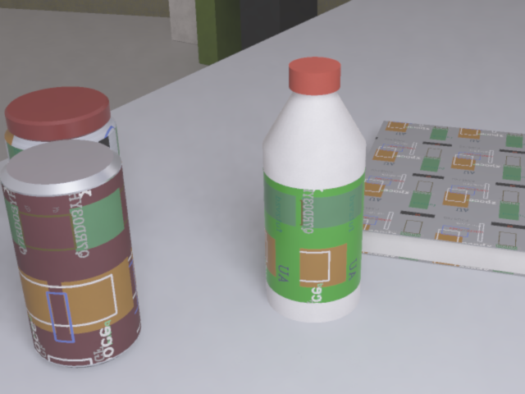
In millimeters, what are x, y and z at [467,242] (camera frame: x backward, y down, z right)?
(-540, 31, 141)

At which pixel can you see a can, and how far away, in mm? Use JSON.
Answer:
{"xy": [73, 250], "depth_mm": 423}

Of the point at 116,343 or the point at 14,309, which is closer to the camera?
the point at 116,343

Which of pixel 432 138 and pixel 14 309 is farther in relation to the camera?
pixel 432 138

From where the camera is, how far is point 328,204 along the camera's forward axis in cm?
45.8

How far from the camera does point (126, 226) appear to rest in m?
0.449

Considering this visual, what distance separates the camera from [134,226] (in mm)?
611

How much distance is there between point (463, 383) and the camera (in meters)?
0.445

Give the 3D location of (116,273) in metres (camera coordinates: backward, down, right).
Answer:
(-0.445, 0.044, -0.083)

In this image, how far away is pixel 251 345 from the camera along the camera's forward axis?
18.88 inches

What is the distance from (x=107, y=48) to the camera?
10.939ft

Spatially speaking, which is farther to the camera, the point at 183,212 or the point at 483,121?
the point at 483,121

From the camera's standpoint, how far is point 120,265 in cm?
44.7

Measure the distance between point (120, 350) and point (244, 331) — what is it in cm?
7.8

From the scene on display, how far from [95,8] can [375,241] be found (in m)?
3.537

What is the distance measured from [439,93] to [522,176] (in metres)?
0.244

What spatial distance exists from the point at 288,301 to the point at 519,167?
0.259 m

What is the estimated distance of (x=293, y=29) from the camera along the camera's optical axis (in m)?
1.087
